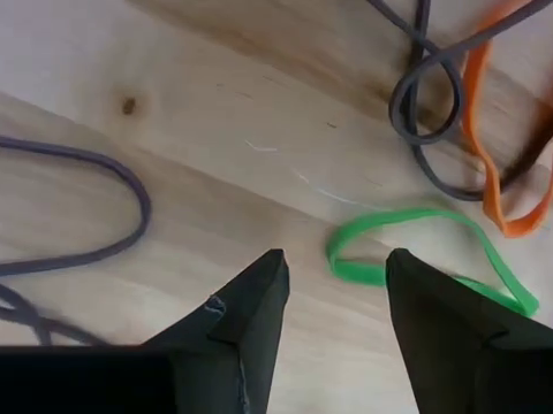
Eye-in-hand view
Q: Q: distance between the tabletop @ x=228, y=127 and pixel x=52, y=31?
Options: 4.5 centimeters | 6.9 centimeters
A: 4.5 centimeters
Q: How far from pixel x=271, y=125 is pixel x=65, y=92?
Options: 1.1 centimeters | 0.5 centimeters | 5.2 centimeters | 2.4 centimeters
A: 5.2 centimeters
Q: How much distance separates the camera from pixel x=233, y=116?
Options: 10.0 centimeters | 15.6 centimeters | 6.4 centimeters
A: 10.0 centimeters
